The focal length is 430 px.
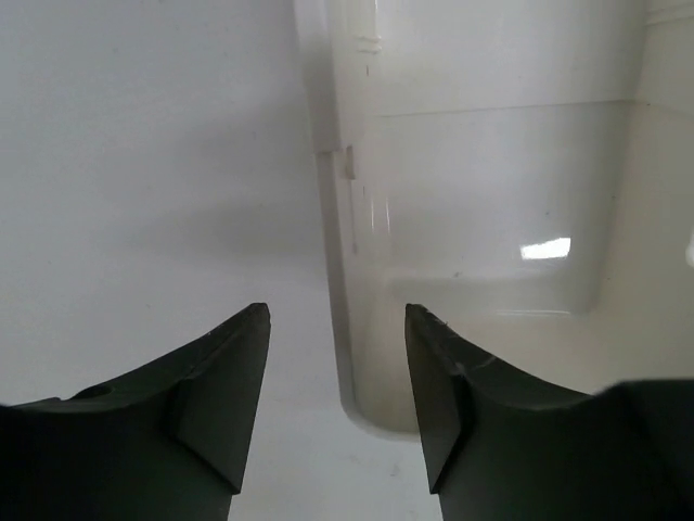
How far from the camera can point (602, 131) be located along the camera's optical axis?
14.0 cm

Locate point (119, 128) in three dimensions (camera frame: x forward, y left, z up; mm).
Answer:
(177, 97, 58)

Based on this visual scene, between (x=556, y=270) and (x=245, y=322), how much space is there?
0.119 metres

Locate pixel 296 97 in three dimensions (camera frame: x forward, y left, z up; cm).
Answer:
(15.7, 2.0, 6.3)

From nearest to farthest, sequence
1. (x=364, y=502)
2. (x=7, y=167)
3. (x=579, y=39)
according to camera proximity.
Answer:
(x=579, y=39) < (x=7, y=167) < (x=364, y=502)

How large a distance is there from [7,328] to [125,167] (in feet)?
0.477

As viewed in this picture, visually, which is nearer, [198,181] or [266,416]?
[198,181]

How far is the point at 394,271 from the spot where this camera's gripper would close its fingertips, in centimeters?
4.0

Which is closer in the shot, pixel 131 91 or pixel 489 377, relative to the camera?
pixel 489 377

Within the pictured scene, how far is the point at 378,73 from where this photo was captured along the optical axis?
144 mm

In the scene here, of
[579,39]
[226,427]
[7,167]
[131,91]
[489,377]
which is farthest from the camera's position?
[7,167]

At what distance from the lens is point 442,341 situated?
10.4 centimetres

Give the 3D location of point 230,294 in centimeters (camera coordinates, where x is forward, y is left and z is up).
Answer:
(20.3, 5.7, -1.3)

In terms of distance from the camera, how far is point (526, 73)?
0.136 meters

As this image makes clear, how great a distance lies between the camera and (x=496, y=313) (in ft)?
0.578

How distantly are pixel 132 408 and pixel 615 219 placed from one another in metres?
0.161

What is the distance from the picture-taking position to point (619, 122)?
138 millimetres

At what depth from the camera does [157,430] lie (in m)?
0.069

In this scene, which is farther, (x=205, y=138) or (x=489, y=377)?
(x=205, y=138)

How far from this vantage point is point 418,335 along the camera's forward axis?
0.123 metres

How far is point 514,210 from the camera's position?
0.157m

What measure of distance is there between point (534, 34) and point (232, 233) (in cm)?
13.7

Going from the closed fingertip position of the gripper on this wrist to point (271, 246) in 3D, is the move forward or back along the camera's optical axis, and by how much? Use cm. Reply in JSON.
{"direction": "forward", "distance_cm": 3.8}

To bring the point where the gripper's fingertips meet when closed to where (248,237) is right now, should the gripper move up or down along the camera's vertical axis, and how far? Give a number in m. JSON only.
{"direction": "up", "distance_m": 0.029}

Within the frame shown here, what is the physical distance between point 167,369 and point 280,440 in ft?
0.556

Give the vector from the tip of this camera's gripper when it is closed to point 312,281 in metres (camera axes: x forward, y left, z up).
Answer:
(0.041, 0.011, 0.009)
